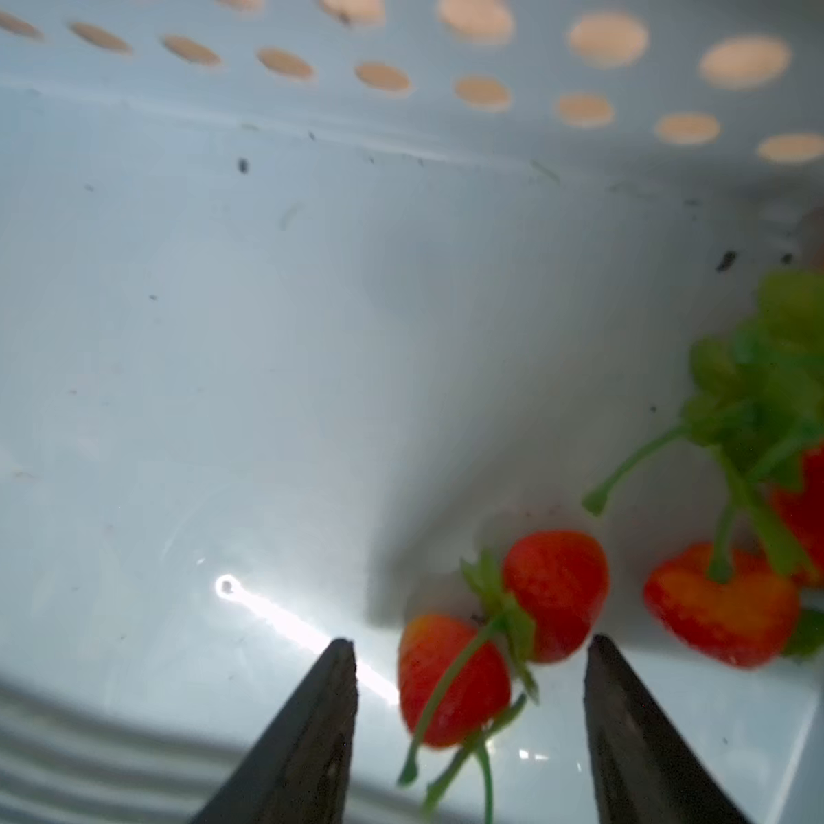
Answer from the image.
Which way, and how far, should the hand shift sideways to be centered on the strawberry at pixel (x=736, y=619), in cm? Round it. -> 5 to the right
